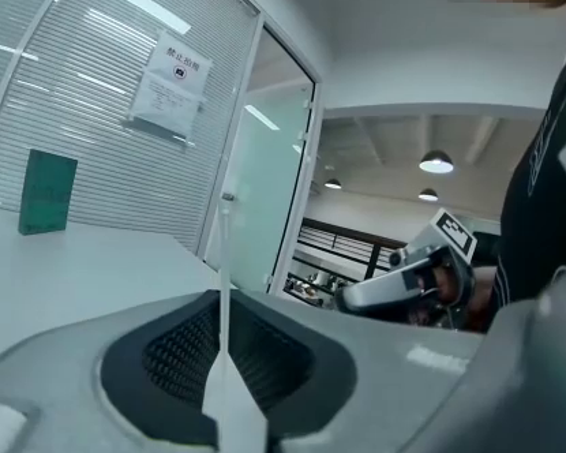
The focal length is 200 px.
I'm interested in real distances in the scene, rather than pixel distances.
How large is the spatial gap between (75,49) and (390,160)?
6449 millimetres

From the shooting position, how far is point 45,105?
1.152 feet

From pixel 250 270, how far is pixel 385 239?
1276 millimetres

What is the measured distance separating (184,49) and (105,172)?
74.8cm

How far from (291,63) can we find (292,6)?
558 millimetres

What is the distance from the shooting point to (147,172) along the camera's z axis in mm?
793

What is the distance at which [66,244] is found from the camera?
39.4 centimetres

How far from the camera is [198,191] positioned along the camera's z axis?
1052mm

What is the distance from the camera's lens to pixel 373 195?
19.095ft

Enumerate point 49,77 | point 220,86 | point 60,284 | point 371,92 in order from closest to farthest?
point 60,284
point 49,77
point 220,86
point 371,92

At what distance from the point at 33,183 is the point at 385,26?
3095 mm

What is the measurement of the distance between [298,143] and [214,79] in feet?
3.61

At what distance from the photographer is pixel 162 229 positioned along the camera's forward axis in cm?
93.9

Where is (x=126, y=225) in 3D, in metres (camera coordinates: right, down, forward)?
(-0.710, 0.021, 0.773)

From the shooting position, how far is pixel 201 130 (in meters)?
0.96

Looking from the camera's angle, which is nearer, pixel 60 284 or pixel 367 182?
pixel 60 284

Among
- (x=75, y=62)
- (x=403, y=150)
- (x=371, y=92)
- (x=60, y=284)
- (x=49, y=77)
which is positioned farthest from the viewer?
(x=403, y=150)

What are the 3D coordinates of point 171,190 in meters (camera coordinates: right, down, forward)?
(-0.556, -0.172, 0.917)

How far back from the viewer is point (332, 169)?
5873 millimetres

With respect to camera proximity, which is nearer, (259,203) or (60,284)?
(60,284)

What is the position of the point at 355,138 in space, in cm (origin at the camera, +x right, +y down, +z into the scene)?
(183.8, -205.8, 480.1)

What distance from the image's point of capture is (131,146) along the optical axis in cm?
69.5
